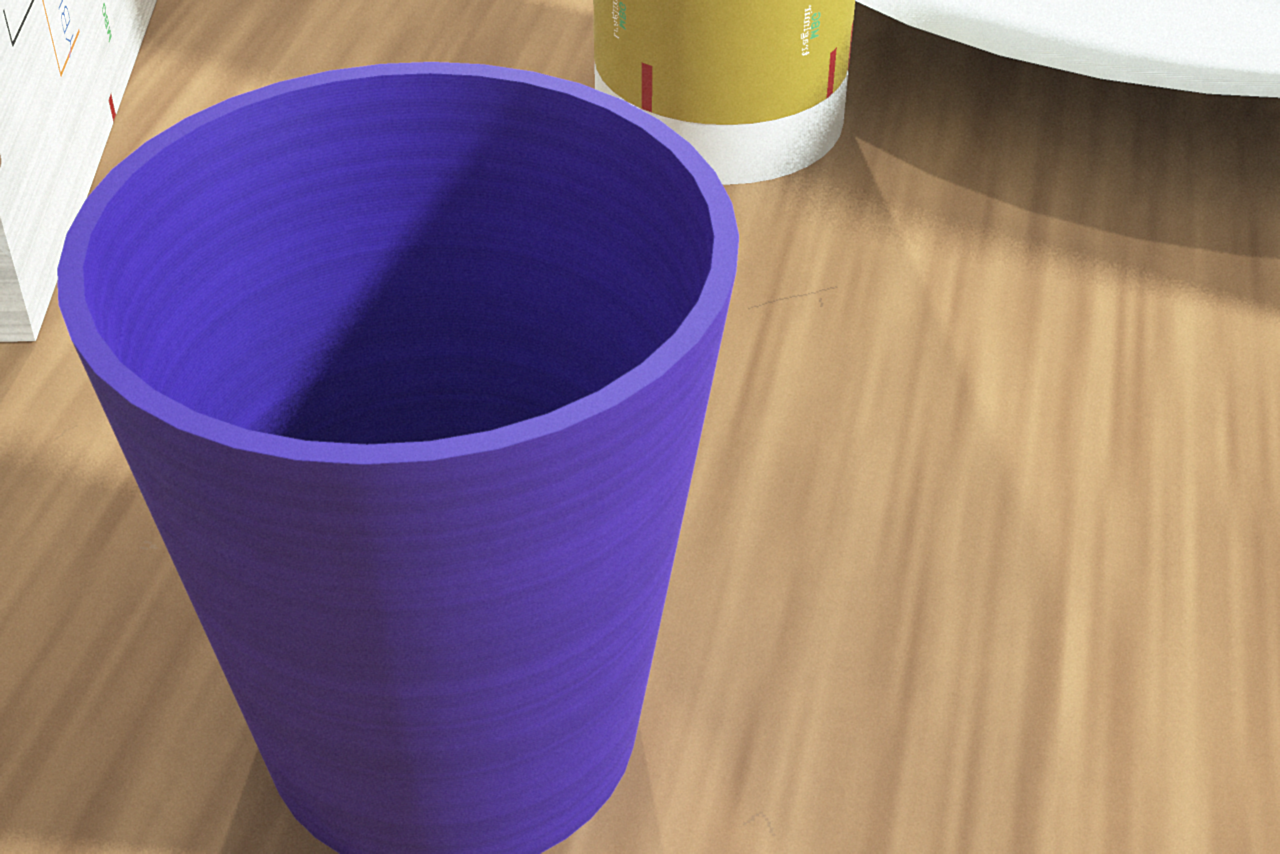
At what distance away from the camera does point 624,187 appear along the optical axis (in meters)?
0.243

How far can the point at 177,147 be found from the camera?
234 millimetres

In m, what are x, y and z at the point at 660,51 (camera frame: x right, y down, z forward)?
(0.004, -0.078, 0.372)

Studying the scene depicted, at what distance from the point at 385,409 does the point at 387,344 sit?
11mm

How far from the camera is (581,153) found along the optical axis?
24.6cm

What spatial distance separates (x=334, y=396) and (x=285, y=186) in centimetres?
3.6

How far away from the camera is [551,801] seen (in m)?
0.251

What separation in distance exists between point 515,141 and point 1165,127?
21.0 centimetres

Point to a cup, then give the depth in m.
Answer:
[407, 317], 0.267 m

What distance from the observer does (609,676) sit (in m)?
0.238

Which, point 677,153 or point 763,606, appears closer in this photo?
point 677,153

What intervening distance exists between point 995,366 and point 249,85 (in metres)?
0.189

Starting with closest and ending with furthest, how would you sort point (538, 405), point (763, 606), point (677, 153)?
point (677, 153), point (538, 405), point (763, 606)

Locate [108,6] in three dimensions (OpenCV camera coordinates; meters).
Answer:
(-0.119, -0.094, 0.403)

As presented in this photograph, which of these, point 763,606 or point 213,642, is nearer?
point 213,642

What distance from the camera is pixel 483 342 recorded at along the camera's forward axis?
26.9 cm

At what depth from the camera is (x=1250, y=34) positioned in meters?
0.431

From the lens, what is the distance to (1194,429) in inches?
13.02
